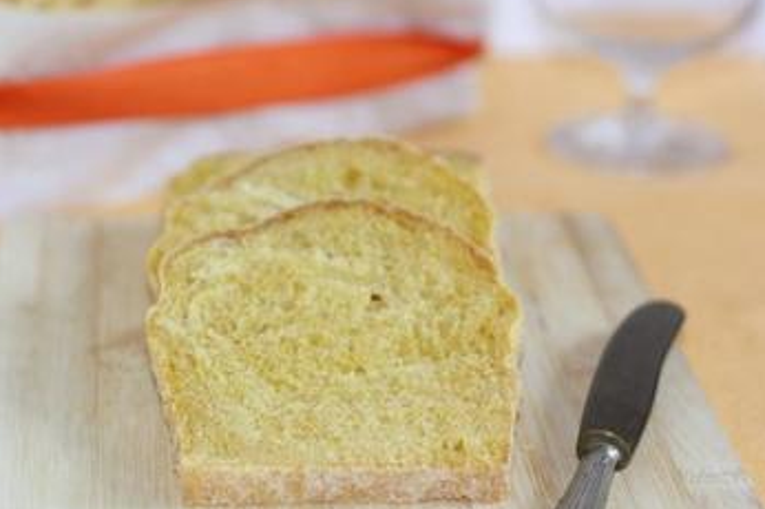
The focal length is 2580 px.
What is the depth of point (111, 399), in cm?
75.8
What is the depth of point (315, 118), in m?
0.971
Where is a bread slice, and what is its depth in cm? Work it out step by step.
Pixel: (337, 361)
Edge pixels: (151, 348), (514, 375)
Size in the image = sqrt((514 - 151)^2 + (375 - 348)^2) = 364 px
True size: about 10.2 cm
Distance from the camera = focal length * true size / size in the image = 2580 * 10.2 / 364 = 72.3 cm
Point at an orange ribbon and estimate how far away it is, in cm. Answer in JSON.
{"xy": [91, 96], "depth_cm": 90.7}
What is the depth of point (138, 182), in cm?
94.4
